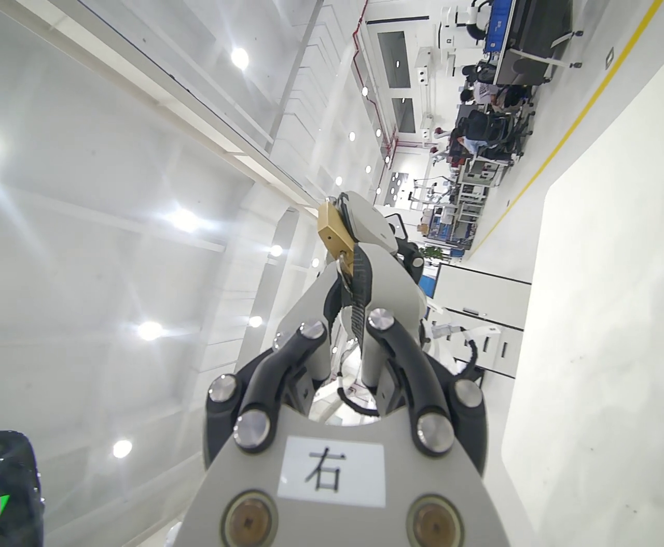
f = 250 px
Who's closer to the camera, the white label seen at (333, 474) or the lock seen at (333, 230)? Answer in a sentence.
Comparing the white label seen at (333, 474) with the lock seen at (333, 230), the nearer to the camera is the white label.
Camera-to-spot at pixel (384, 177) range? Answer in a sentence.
From the viewpoint of this photo, the spot at pixel (384, 177) is 7.72 m away.
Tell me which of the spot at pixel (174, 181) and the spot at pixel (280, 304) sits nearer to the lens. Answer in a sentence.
Of the two, the spot at pixel (174, 181) and the spot at pixel (280, 304), the one nearest the camera is the spot at pixel (174, 181).
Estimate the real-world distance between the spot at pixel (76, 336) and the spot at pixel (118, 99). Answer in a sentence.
Going straight from the spot at pixel (76, 336) to the spot at pixel (118, 99) covers 2.65 m.
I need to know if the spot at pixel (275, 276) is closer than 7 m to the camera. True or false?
True
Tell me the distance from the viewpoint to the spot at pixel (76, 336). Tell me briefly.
The depth of the spot at pixel (76, 336) is 2.54 m.
